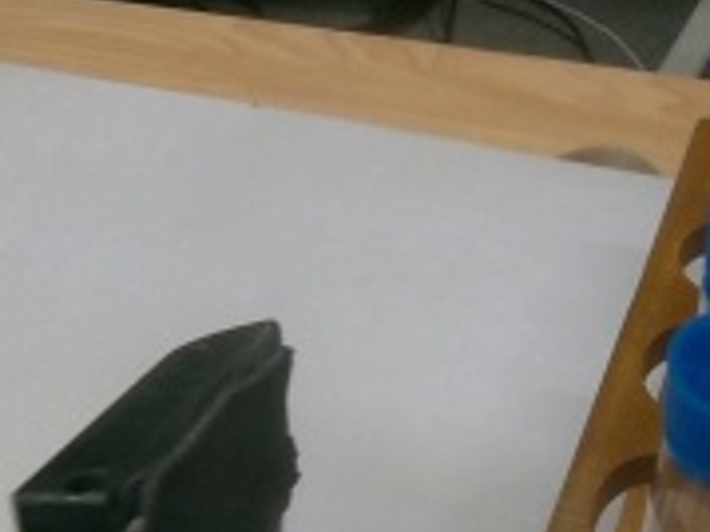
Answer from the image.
[INFO] depth separation pixel (188, 486) to pixel (224, 156) (cm): 30.2
[INFO] depth separation pixel (454, 323) to pixel (573, 13) (cm): 138.0
[INFO] pixel (466, 148) depth from viewpoint (cm): 34.6
[INFO] pixel (180, 391) depth (cm): 8.0
[INFO] measured depth of pixel (188, 371) (cm): 8.4
[INFO] 3D distance between pixel (466, 148) and pixel (224, 156) (cm): 10.0
[INFO] Euclidean distance pixel (188, 486) to pixel (454, 323) (cm): 21.2
